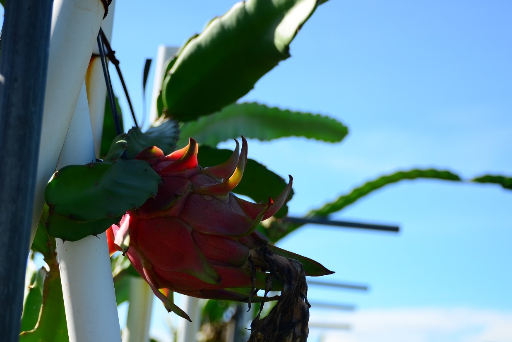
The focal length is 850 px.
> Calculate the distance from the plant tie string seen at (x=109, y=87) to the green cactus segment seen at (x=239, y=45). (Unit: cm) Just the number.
13.8
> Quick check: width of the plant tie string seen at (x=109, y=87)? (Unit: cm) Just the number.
0.4
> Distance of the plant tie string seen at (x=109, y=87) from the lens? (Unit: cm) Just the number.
65.8
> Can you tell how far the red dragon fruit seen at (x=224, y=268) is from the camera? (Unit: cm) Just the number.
57.6
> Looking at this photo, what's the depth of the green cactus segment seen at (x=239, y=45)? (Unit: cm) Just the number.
73.5
